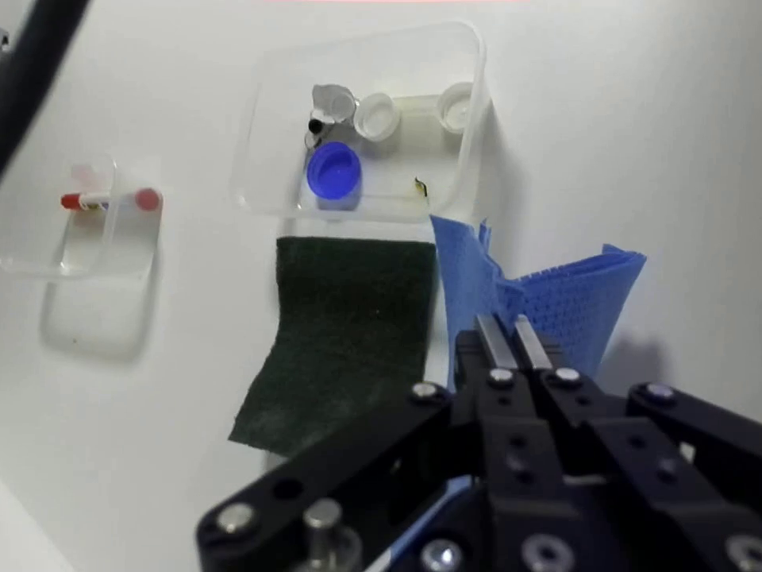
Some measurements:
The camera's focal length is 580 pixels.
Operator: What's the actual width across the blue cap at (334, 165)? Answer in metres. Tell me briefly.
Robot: Measured across, the blue cap at (334, 165) comes to 0.039 m.
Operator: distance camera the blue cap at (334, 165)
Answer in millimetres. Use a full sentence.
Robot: The distance from the camera to the blue cap at (334, 165) is 399 mm.
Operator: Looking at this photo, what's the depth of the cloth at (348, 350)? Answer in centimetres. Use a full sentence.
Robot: The cloth at (348, 350) appears at a camera distance of 37.3 cm.
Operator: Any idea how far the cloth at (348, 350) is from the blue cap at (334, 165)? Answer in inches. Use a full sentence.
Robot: The real-world distance between the cloth at (348, 350) and the blue cap at (334, 165) is approximately 5.0 in.
